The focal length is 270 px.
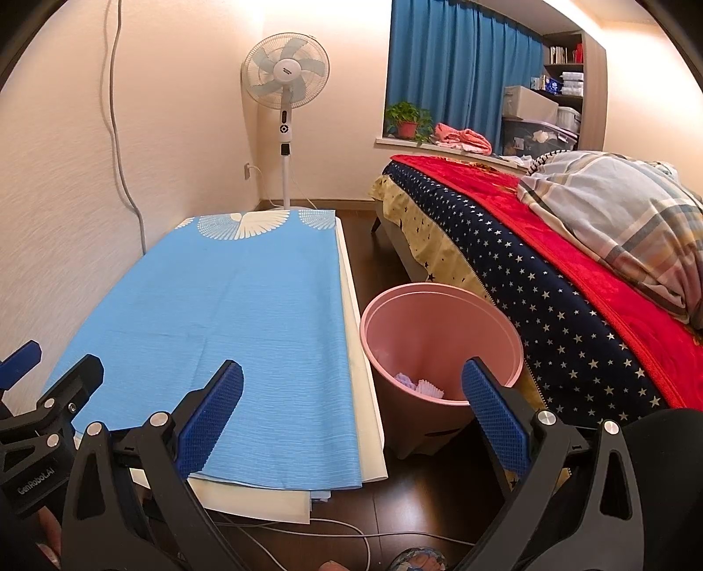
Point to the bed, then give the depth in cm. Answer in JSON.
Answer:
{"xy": [549, 272], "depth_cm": 30.4}

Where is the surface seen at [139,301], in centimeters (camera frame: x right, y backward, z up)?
(-37.4, -36.9, -2.3)

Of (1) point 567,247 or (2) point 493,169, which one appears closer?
(1) point 567,247

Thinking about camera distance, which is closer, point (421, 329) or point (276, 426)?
point (276, 426)

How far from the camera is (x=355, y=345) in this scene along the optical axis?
0.33 m

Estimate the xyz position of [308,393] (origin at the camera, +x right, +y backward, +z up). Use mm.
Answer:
(-46, -274, -113)

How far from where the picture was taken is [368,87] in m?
1.31

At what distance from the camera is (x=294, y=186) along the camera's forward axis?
5.325ft

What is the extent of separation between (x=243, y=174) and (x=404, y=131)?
1.16 metres

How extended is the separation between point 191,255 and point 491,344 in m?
0.61

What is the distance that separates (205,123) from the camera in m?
0.71

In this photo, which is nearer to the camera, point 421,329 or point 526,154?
point 421,329

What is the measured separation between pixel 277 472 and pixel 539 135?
2562 mm

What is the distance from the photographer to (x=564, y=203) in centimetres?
38.0

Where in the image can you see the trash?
(418, 387)

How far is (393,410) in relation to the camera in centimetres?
33.2

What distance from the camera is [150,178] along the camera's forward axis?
473 mm

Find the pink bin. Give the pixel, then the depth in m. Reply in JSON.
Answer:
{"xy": [440, 308], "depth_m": 0.475}

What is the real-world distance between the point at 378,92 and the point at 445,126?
0.76m

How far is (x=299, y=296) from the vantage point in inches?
16.38
